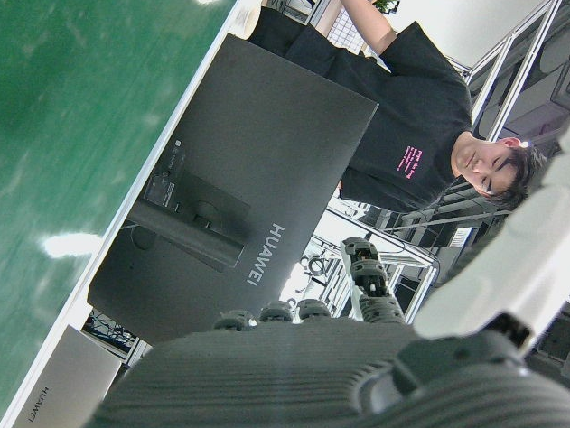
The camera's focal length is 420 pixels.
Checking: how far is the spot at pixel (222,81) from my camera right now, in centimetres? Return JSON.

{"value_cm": 61.7}

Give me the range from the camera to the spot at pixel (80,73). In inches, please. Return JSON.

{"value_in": 6.7}

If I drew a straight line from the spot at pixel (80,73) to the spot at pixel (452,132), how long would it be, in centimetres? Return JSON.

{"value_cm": 109.0}

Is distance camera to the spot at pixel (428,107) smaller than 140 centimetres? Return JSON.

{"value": true}

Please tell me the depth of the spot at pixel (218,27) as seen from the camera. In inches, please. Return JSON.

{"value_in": 10.7}

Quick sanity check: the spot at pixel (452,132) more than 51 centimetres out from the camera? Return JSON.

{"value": true}

